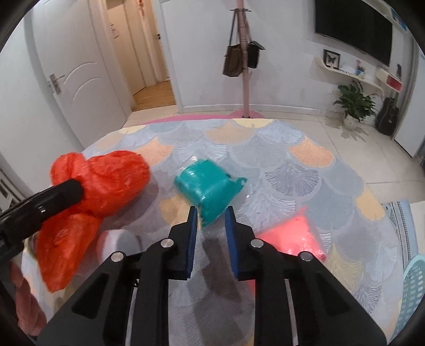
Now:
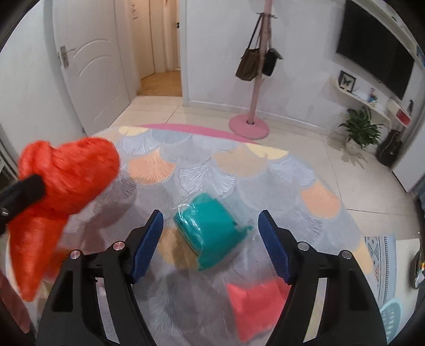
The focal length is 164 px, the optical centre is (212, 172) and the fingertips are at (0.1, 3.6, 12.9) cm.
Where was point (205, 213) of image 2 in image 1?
[201, 171]
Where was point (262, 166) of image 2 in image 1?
[250, 133]
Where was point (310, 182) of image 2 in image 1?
[298, 139]
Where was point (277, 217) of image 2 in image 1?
[271, 171]
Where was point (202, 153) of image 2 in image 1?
[195, 133]
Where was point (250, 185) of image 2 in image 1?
[241, 149]
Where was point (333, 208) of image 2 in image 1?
[326, 158]
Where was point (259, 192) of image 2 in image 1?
[250, 153]
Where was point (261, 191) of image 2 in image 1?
[252, 152]
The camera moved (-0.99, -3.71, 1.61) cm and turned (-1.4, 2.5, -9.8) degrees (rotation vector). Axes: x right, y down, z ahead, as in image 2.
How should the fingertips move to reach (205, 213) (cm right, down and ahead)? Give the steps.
Match in image 1: (201, 171)
Lens distortion: small
Corrected for the turn = (201, 171) rotated by (1.4, -2.5, 9.8) degrees = (194, 165)
Disparity in y = 165 - 213 = -48 px
Pixels from centre = 165 - 172 = -7 px
Depth = (focal length · move down - pixels from centre · move ahead) / disparity = (164 · (-3.71) - (-7) · 1.61) / (-48) = (-608.44 - (-11.27)) / (-48) = -597.17 / (-48) = 12.4 cm
Right of the camera = (x - centre x) · depth / focal length = (205 - 212) · 12.4 / 164 = -0.5 cm
Down from the camera = (y - centre y) · depth / focal length = (213 - 172) · 12.4 / 164 = 3.1 cm
From the fingertips = (right, down, depth) - fingertips = (-0.5, 3.1, 12.4) - (0.1, 3.6, 12.9) = (-0.6, -0.5, -0.5) cm
Between the fingers? yes
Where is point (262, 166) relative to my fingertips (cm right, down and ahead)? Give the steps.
Match in image 1: (250, 133)
Lens distortion: small
Corrected for the turn = (250, 133) rotated by (1.4, -2.5, 9.8) degrees = (249, 136)
Disparity in y = 136 - 166 = -30 px
Pixels from centre = 136 - 172 = -36 px
Depth = (focal length · move down - pixels from centre · move ahead) / disparity = (164 · (-3.71) - (-36) · 1.61) / (-30) = (-608.44 - (-57.96)) / (-30) = -550.48 / (-30) = 18.3 cm
Right of the camera ≈ 5.8 cm
Down from the camera ≈ -0.8 cm
From the fingertips = (right, down, depth) - fingertips = (5.8, -0.8, 18.3) - (0.1, 3.6, 12.9) = (5.7, -4.4, 5.4) cm
Between the fingers? no
